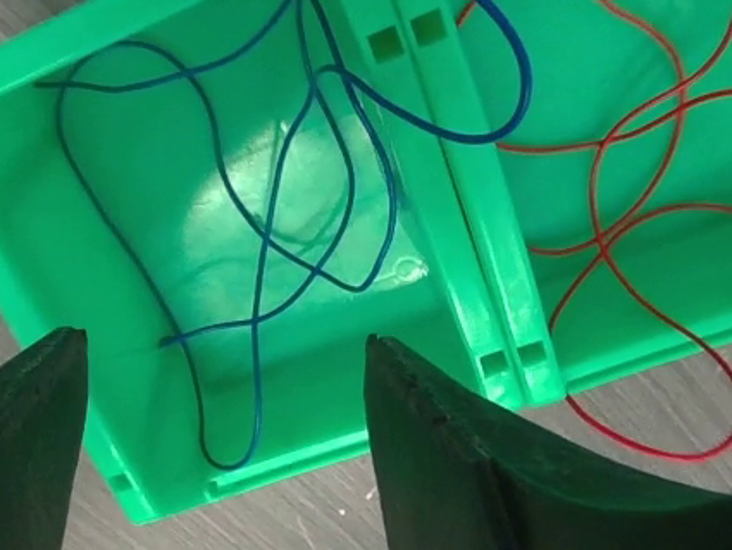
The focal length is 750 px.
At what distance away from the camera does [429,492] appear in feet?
0.34

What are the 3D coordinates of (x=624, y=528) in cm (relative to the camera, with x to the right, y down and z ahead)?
(1.7, 1.7, 5.4)

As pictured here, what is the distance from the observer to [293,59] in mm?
236

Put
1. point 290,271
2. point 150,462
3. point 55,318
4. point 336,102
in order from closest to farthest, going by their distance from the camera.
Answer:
point 55,318 → point 150,462 → point 336,102 → point 290,271

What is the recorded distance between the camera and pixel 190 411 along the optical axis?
0.27 metres

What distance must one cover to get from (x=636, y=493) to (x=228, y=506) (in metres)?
0.28

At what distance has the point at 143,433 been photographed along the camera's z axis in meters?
0.22

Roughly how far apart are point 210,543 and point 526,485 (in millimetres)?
289

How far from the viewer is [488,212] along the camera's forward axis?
18.4cm

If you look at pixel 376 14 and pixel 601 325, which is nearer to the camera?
pixel 376 14

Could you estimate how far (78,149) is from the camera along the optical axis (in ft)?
0.79

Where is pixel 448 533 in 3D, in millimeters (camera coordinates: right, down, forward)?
(10, 31, 94)

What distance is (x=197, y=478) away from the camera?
25.5 centimetres

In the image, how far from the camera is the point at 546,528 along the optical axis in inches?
2.63

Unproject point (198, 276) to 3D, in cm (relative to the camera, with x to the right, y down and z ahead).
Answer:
(-6.1, 0.1, 26.7)

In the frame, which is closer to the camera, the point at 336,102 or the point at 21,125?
the point at 21,125

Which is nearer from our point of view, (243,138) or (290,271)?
(243,138)

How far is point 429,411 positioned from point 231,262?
174 mm

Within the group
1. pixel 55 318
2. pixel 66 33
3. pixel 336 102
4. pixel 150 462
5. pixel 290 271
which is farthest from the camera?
pixel 290 271

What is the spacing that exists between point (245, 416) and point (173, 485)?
45mm

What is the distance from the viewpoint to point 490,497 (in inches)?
3.15

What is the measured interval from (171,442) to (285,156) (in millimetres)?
103

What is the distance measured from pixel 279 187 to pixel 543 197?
0.294 ft
